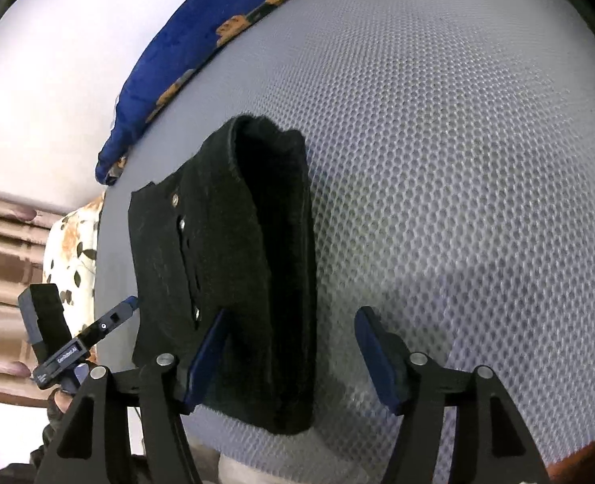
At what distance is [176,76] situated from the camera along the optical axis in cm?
31.7

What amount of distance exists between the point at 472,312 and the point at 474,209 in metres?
0.048

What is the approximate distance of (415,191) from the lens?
11.5 cm

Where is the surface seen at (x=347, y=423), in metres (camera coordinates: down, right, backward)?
(0.101, 0.029, -0.109)

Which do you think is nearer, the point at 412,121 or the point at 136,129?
the point at 412,121

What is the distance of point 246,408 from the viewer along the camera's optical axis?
12.2 centimetres

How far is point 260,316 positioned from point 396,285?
0.224 ft

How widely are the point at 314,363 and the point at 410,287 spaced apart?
67 mm

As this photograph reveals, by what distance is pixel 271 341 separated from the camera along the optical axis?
11.3 centimetres

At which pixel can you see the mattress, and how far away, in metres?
(452, 174), 0.104 metres

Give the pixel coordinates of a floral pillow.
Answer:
[72, 247]

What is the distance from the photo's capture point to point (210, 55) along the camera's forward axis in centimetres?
30.8

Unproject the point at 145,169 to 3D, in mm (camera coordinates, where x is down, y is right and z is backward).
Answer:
(-132, -275, -374)

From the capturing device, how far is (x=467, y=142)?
0.328 ft

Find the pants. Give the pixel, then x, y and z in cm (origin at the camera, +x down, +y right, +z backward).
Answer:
(252, 255), at (0.6, -2.2, -11.6)

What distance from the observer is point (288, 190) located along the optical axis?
0.134 m

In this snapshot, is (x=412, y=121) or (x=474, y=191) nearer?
(x=474, y=191)

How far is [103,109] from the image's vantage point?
1.391ft

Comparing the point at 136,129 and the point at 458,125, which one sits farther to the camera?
the point at 136,129

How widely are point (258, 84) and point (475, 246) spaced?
23.5 centimetres
